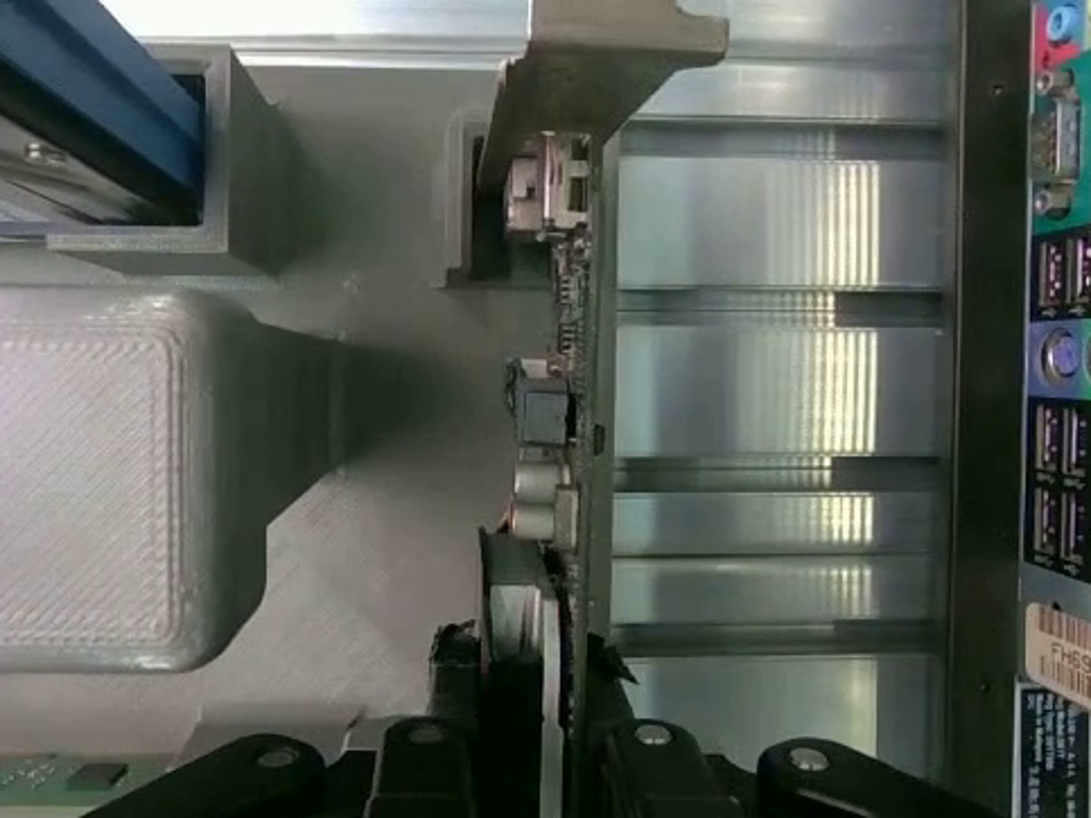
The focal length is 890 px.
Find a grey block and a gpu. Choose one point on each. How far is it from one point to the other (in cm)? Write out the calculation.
Grey block: at (32, 477), depth ≈ 6.2 cm
Gpu: at (554, 405), depth ≈ 13.8 cm
Gap in the image plane ≈ 4.3 cm
Depth gap = 13.8 − 6.2 = 7.6 cm
Total distance = √(gap in the image plane² + depth gap²) = √(4.3² + 7.6²) = 8.7 cm
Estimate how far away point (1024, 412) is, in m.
0.196
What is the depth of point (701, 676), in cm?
21.5
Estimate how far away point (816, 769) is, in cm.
9.9
